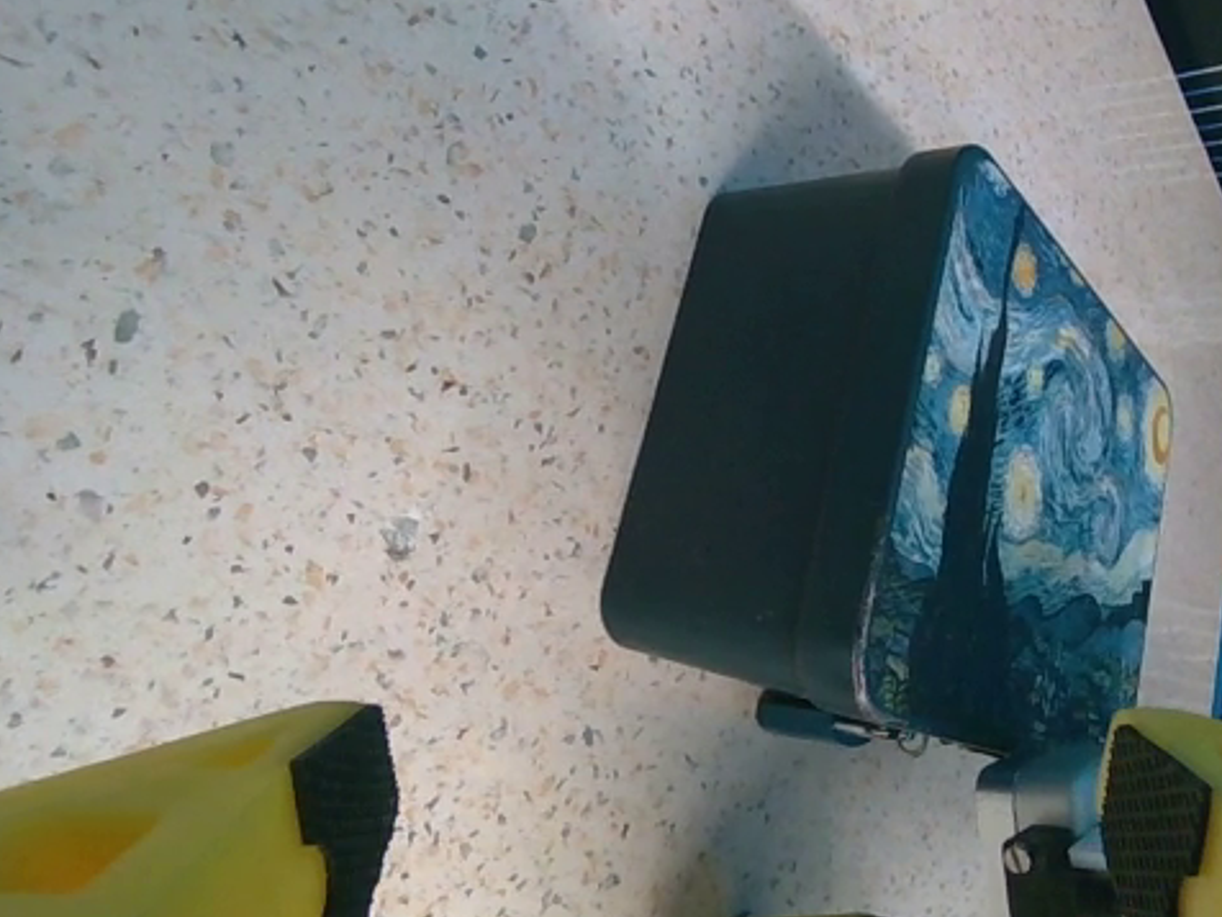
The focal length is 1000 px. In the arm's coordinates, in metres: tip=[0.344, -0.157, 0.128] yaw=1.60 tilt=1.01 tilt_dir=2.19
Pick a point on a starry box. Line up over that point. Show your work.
Starry box: at (889, 525)
Where the gripper would land: (181, 601)
Gap right in the picture ≈ 0.101 m
Gap up in the picture ≈ 0.009 m
Picture right, in the arm's axes = (cos(yaw), sin(yaw)) = (cos(1.60), sin(1.60)) = (-0.029, 1.000)
Picture up, in the arm's axes = (-sin(yaw), cos(yaw)) = (-1.000, -0.029)
Move = gap right * picture right + gap up * picture up = 0.101 * (-0.029, 1.000) + 0.009 * (-1.000, -0.029) = (-0.012, 0.101) m
Goal = tip + move = (0.344, -0.157) + (-0.012, 0.101) = (0.332, -0.056) m
Distance to move = sqrt((-0.012)^2 + 0.101^2) = 0.102 m
Lined up before the move (within 0.02 m)? 0.102 >= 0.02, so no
